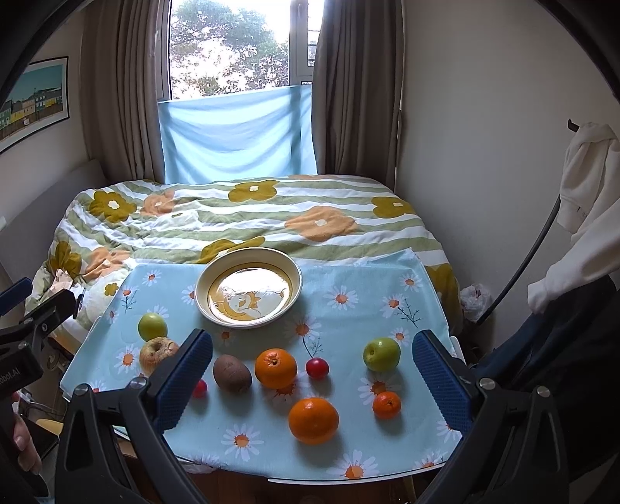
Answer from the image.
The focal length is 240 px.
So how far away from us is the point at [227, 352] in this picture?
34.4 cm
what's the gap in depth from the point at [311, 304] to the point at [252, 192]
75.5 cm
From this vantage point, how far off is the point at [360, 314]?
40.6 cm
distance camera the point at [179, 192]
117.2 cm
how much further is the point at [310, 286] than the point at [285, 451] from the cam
22.8 cm
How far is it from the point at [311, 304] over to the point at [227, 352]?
17.0 cm
